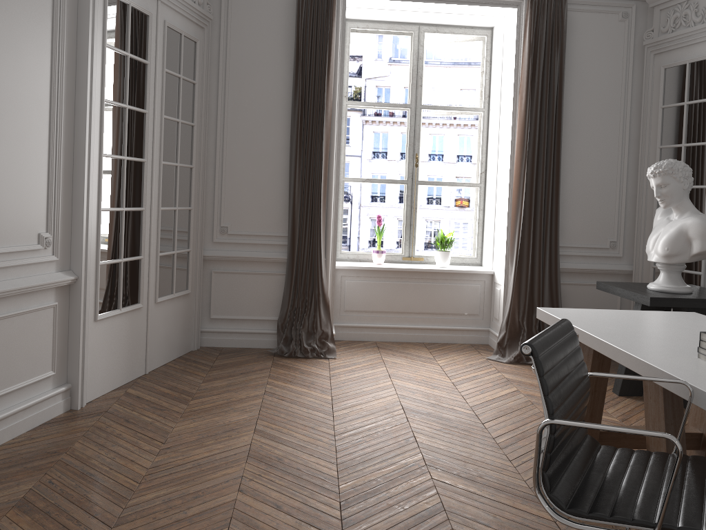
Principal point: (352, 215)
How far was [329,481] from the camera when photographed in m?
2.80

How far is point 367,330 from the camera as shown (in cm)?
561

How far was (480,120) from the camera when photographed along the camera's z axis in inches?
240

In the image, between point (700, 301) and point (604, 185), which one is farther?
point (604, 185)

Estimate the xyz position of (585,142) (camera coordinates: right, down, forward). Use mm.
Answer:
(2038, -639, 5338)

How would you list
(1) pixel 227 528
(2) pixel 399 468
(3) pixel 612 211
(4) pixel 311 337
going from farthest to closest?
(3) pixel 612 211 > (4) pixel 311 337 > (2) pixel 399 468 > (1) pixel 227 528

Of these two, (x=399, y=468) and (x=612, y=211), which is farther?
(x=612, y=211)

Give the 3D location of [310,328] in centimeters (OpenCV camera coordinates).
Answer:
(-35, 94, 506)

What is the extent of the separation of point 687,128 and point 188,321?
14.0 feet

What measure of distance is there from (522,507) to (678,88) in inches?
148

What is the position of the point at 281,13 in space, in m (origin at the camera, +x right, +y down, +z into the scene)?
(-0.60, -1.71, 5.15)

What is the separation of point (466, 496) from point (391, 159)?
643 cm

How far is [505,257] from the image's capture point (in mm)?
5323

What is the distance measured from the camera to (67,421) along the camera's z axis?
3.38 m

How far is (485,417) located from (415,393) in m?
0.56

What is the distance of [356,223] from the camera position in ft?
28.8

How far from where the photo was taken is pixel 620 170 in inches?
211

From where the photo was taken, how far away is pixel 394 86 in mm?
8778

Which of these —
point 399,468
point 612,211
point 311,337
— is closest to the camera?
point 399,468

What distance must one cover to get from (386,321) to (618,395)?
2081mm

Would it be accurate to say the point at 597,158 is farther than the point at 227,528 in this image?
Yes

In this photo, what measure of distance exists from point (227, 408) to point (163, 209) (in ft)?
5.09

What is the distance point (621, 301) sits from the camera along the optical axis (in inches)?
213
